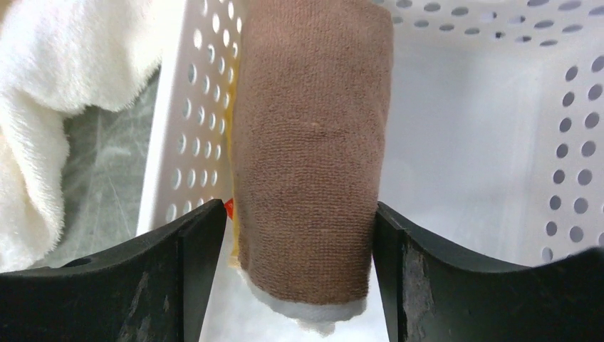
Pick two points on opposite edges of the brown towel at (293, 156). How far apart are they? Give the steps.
Actual size ≈ 6.1 cm
Edges: (232, 150), (381, 165)
Size in pixels = √((381 − 232)² + (165 − 150)²) = 150 px
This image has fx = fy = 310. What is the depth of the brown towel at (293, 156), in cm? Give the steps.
Depth = focal length × actual size / size in pixels = 310 × 6.1 / 150 = 12.6 cm
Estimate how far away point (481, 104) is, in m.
0.193
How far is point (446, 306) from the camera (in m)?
0.064
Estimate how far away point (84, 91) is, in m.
0.164
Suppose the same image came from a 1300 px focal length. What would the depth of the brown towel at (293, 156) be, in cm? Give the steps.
Depth = focal length × actual size / size in pixels = 1300 × 6.1 / 150 = 52.9 cm
